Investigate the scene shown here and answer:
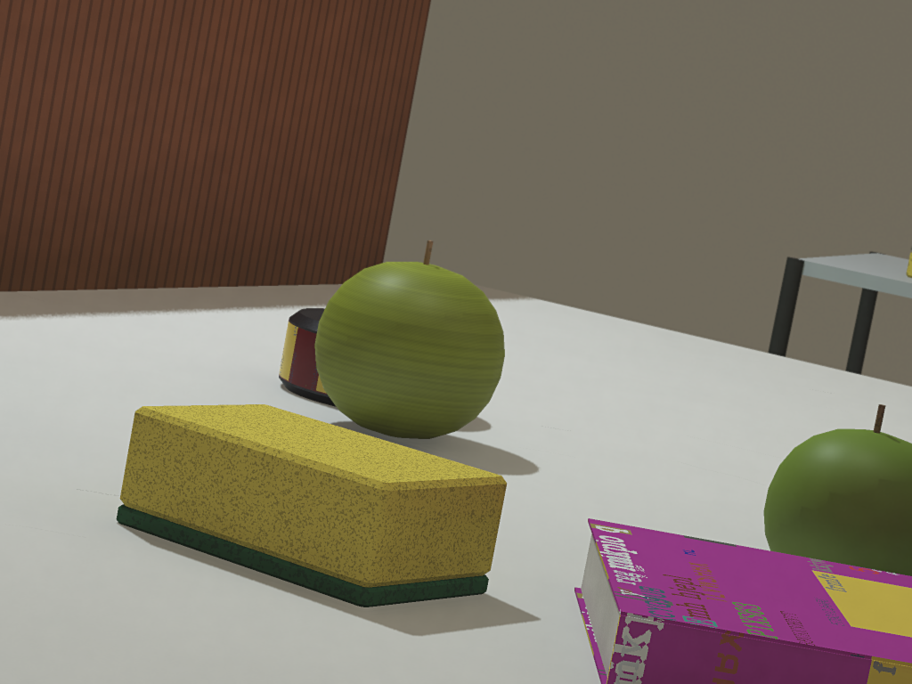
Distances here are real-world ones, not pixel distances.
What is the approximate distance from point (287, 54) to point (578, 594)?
88.8cm

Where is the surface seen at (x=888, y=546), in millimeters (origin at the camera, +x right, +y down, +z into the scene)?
(150, 71, 991)

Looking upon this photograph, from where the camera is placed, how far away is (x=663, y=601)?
839 mm

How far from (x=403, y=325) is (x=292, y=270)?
2.242 ft

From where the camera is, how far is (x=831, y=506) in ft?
3.259

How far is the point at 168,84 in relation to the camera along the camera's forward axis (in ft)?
5.466

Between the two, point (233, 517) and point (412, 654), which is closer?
point (412, 654)

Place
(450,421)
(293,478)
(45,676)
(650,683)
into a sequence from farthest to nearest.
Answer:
(450,421) → (293,478) → (650,683) → (45,676)

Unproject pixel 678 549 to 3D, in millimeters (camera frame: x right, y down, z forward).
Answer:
(72, 68, 928)

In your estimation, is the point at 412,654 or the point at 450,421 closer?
the point at 412,654

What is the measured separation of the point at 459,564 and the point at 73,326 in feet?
1.634

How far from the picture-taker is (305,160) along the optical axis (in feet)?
6.015

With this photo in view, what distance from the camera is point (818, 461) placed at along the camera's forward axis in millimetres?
1003

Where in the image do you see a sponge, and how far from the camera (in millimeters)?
[312, 502], 882 millimeters

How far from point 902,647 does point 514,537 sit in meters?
0.225

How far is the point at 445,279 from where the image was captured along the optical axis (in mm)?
1193

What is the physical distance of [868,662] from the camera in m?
0.816

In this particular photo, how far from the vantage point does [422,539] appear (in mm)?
888
